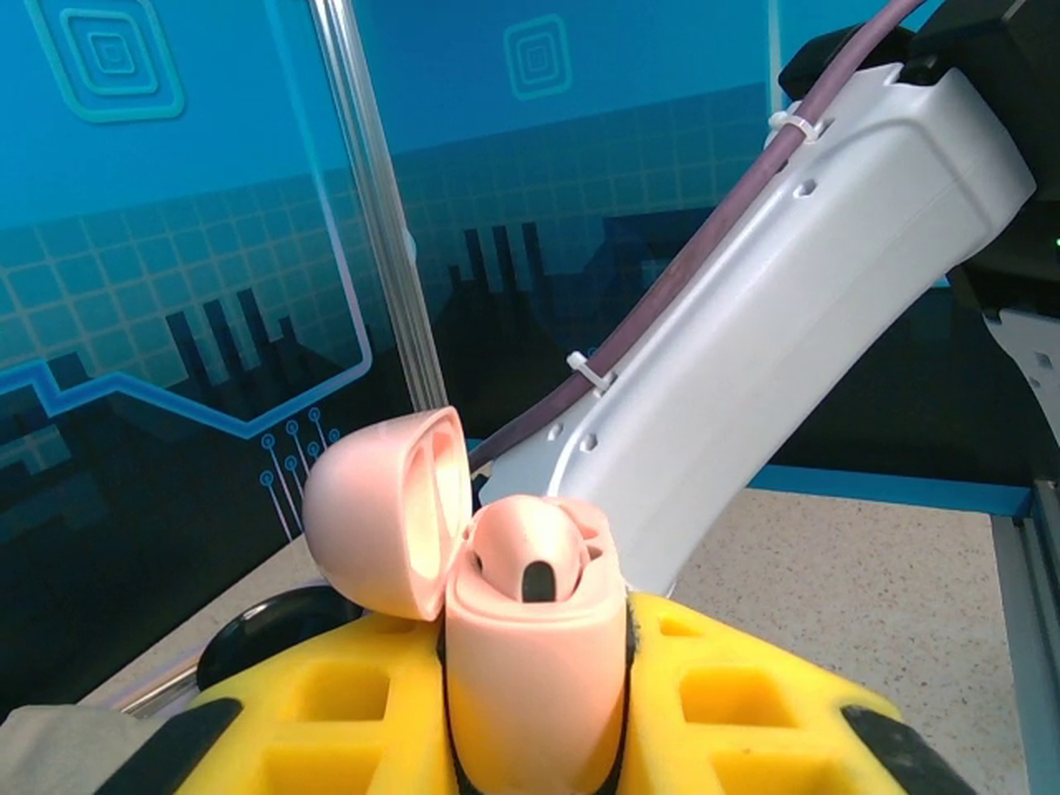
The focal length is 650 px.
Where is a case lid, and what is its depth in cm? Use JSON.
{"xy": [385, 515], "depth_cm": 6.5}
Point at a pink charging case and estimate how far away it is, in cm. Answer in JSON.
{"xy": [530, 636], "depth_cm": 6.2}
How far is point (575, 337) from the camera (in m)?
0.815
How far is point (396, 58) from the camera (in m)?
0.775
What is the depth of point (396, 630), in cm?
7.5
